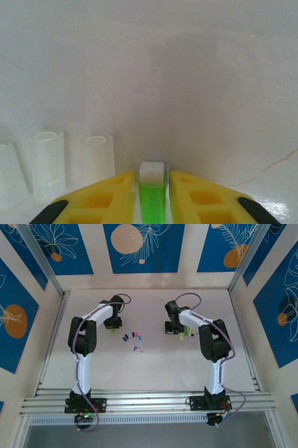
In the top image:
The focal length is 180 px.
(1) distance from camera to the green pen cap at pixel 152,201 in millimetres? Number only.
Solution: 85
